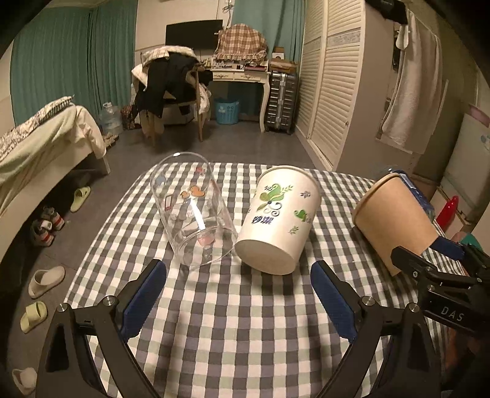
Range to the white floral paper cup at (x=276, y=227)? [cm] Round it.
Around 13 centimeters.

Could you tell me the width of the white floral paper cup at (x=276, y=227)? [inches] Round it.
2 inches or so.

